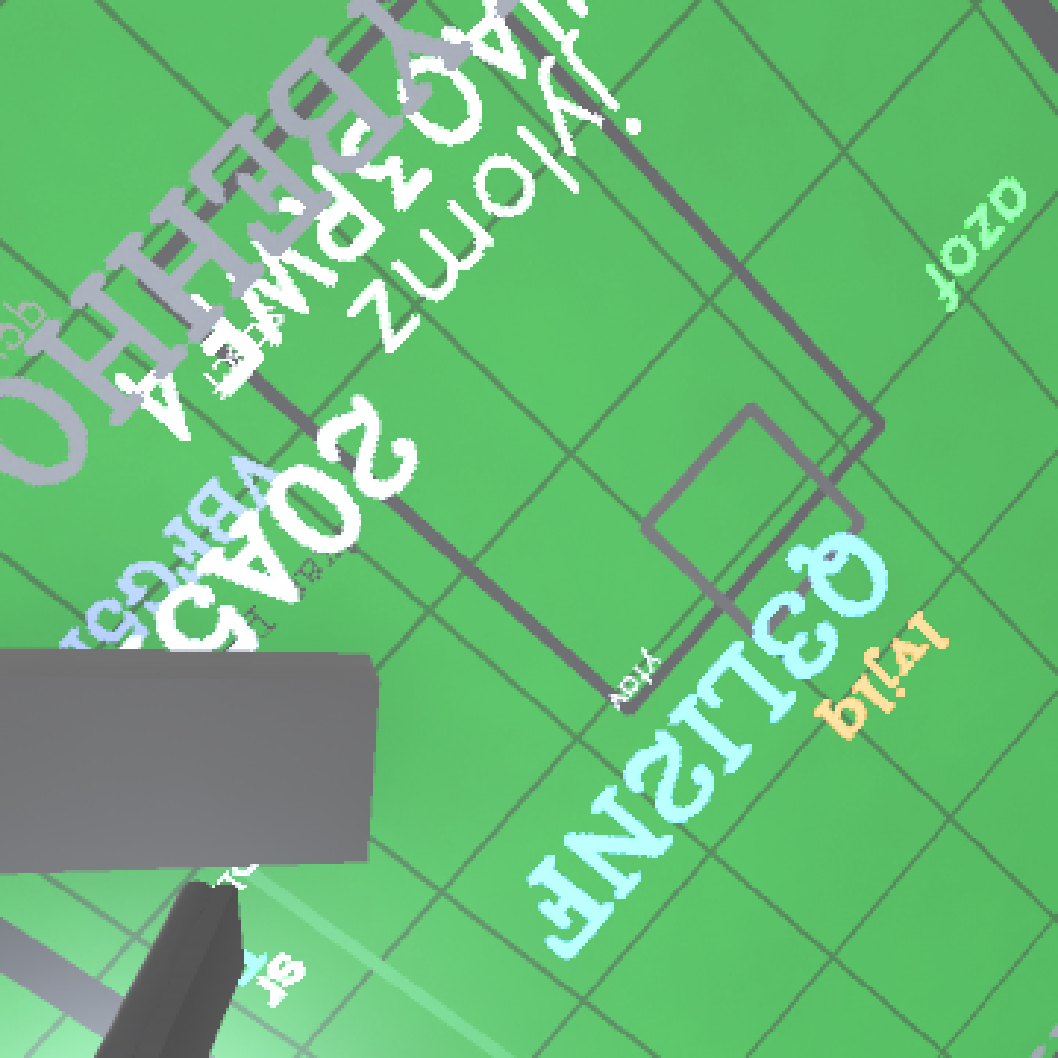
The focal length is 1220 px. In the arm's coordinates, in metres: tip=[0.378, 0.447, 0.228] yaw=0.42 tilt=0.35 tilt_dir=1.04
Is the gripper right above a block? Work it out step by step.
Block: at (104, 759)
Where the gripper would land: (440, 610)
Error right in the picture ~ -0.070 m
Error up in the picture ~ -0.022 m
Picture right, in the arm's axes = (cos(yaw), sin(yaw)) = (cos(0.42), sin(0.42)) = (0.913, 0.408)
Picture up, in the arm's axes = (-sin(yaw), cos(yaw)) = (-0.408, 0.913)
Move = error right * picture right + error up * picture up = -0.070 * (0.913, 0.408) + (-0.022) * (-0.408, 0.913) = (-0.055, -0.049) m
New position = tip + move = (0.378, 0.447) + (-0.055, -0.049) = (0.323, 0.398) m
Length of the move = sqrt((-0.055)**2 + (-0.049)**2) = 0.074 m
Lined up (within 0.02 m)? 0.074 >= 0.02, so no
